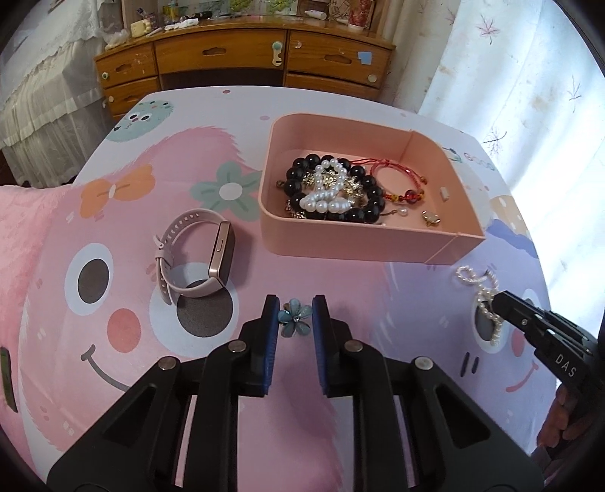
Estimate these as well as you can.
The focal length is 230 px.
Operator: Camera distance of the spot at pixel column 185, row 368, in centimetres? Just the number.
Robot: 6.8
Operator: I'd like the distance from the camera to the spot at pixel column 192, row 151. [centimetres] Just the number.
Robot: 22.7
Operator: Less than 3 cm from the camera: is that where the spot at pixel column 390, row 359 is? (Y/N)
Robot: N
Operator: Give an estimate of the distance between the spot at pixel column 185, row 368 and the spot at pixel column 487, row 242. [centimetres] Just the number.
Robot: 30.2
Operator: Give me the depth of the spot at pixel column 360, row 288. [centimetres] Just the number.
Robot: 16.6
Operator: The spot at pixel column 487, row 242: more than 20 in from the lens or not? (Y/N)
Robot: N
